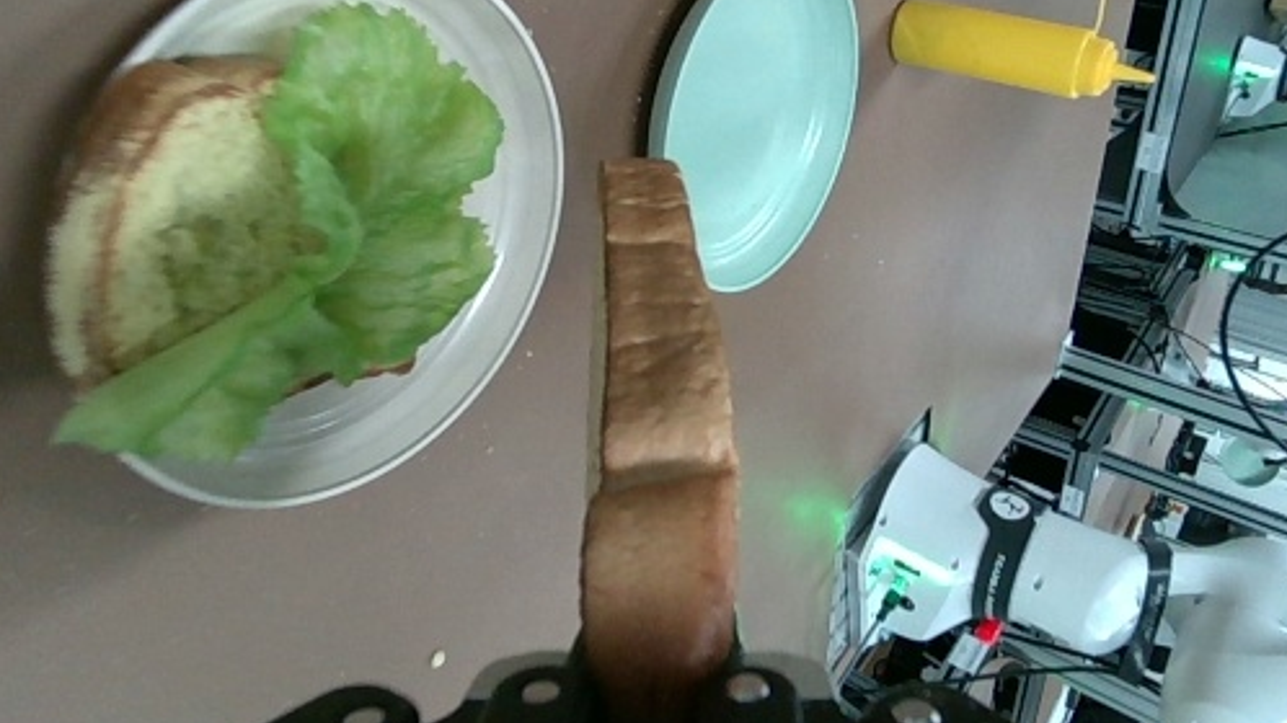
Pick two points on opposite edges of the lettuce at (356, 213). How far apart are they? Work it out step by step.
Physical span ≈ 14.6 cm
Edges: (208, 461), (446, 65)
Span in the image = √((446 − 208)² + (461 − 65)²) = 462 px
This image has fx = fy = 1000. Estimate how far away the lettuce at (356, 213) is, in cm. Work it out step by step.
Depth = focal length × physical span / span in the image = 1000 × 14.6 / 462 = 31.6 cm
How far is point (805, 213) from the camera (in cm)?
62.3
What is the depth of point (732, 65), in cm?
53.8
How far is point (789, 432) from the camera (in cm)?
75.5
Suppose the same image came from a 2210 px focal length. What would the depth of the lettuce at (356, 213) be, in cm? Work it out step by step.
Depth = focal length × physical span / span in the image = 2210 × 14.6 / 462 = 69.8 cm
